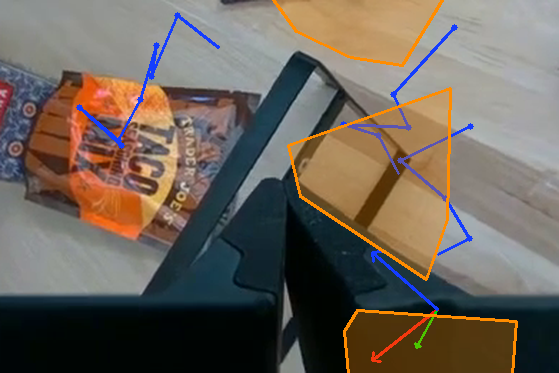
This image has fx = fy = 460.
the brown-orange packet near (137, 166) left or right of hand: left
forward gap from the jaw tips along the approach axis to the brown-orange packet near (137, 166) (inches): 4.1
